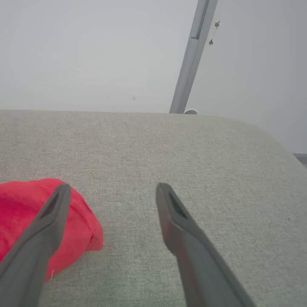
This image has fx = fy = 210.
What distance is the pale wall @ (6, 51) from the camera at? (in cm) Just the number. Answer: 39.6
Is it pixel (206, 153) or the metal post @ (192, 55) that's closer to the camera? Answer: pixel (206, 153)
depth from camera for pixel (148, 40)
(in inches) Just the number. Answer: 19.1
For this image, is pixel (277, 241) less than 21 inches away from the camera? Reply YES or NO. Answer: YES.
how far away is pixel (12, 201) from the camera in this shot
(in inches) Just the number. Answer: 5.7
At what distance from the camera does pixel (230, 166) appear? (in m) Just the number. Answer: 0.308
